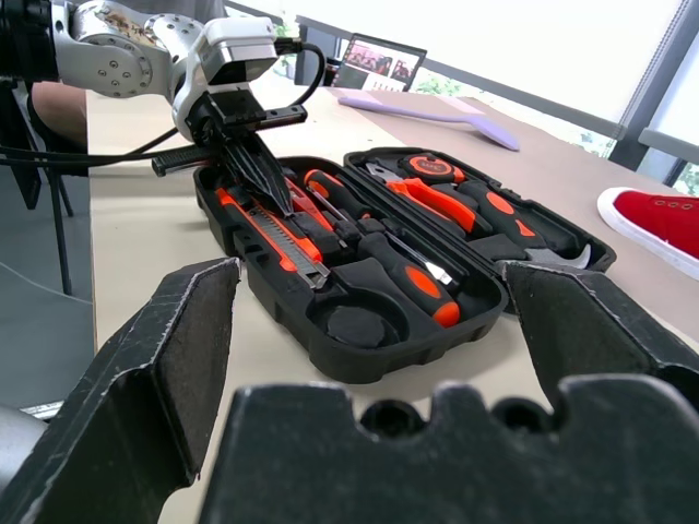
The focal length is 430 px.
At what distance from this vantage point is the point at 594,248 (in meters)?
0.36

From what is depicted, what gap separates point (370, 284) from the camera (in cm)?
28.0

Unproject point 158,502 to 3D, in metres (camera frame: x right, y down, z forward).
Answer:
(-0.028, 0.036, 0.063)

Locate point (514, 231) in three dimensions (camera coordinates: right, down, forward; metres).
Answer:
(0.146, -0.025, 0.368)

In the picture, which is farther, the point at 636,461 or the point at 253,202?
the point at 253,202

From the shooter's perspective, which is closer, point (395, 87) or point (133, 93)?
point (133, 93)

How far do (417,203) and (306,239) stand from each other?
115mm

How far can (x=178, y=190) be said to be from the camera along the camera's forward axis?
38.4cm

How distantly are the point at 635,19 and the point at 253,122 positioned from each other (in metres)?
0.81

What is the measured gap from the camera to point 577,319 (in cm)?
7.3

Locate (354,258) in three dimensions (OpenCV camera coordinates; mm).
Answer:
(8, -2, 320)

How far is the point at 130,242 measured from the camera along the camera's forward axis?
31.0cm

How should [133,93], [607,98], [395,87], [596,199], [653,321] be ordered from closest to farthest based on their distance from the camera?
[653,321] < [133,93] < [596,199] < [607,98] < [395,87]

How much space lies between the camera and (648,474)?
43 millimetres

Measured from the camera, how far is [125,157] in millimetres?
383

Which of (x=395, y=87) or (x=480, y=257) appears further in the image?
(x=395, y=87)

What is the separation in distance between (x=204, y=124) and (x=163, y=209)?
0.08m

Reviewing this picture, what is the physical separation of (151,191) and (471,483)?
1.268ft

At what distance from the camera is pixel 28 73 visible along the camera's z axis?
1.031 feet

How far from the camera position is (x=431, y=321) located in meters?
0.26

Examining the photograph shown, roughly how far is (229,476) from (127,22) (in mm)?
380

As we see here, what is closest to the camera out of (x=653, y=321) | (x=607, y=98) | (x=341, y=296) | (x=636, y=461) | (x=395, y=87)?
(x=636, y=461)

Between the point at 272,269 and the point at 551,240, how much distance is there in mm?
244
